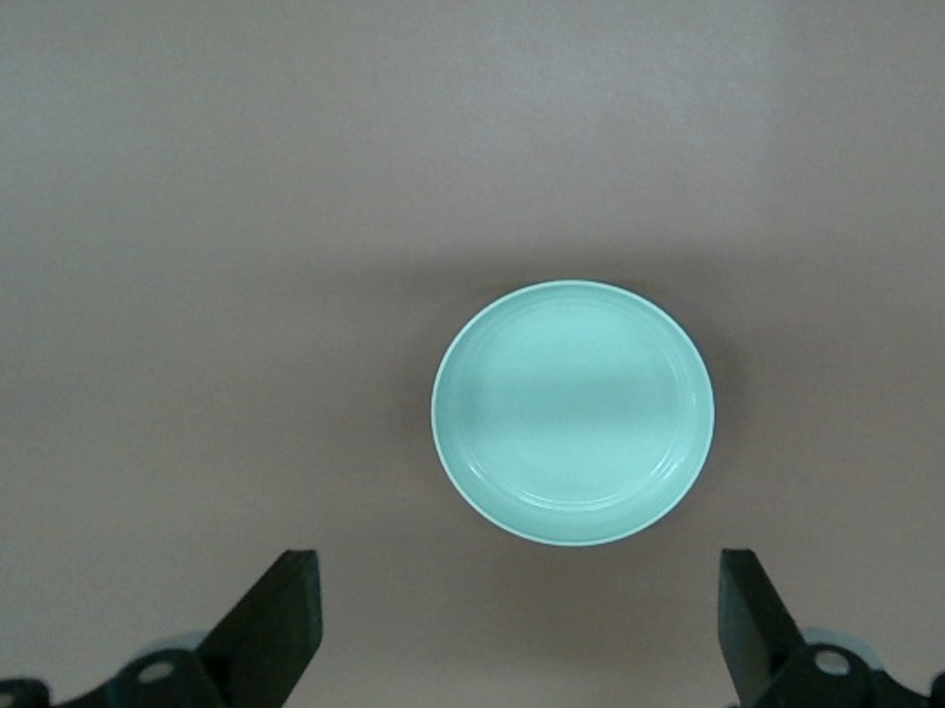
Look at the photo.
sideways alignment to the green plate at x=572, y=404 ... 0.6 inches right.
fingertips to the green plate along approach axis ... 12.9 inches.
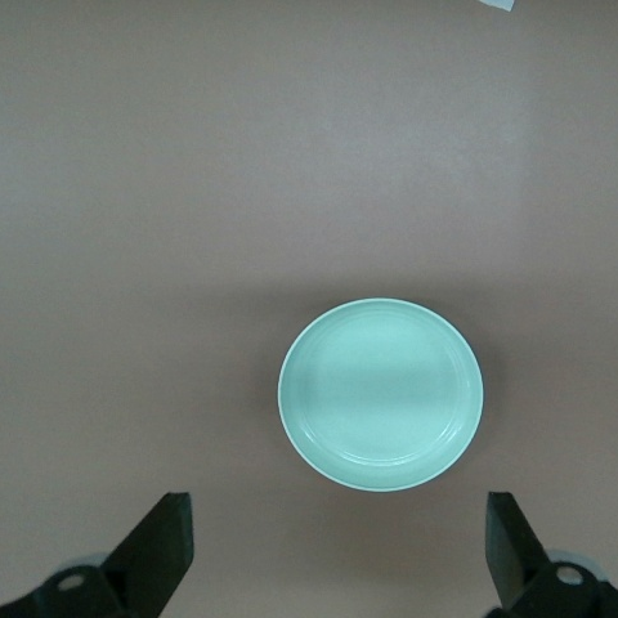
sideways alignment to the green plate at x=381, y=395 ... 0.8 inches right.
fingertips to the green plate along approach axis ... 13.2 inches.
